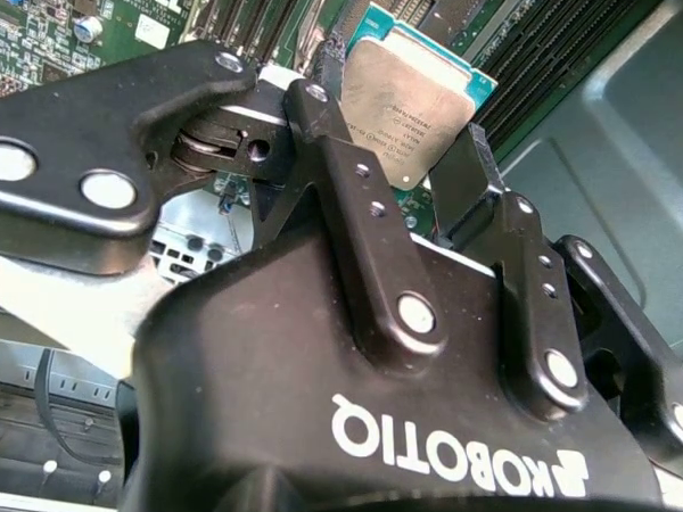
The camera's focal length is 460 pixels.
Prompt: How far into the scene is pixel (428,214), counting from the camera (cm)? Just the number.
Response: 28.0

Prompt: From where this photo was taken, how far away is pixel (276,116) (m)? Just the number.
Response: 0.098

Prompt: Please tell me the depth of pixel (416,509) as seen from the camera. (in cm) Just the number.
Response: 4.7

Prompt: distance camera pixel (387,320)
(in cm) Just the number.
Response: 5.8

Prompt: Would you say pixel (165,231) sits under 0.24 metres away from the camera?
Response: No

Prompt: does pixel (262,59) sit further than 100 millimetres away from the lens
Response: Yes

